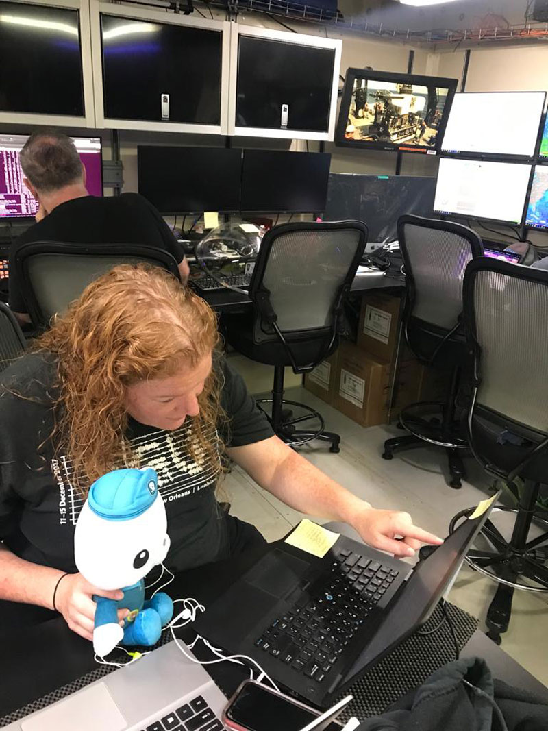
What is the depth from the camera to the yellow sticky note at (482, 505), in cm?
80.7
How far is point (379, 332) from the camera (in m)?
2.986
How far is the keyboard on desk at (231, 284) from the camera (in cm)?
252.3
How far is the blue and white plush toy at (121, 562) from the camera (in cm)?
64.8
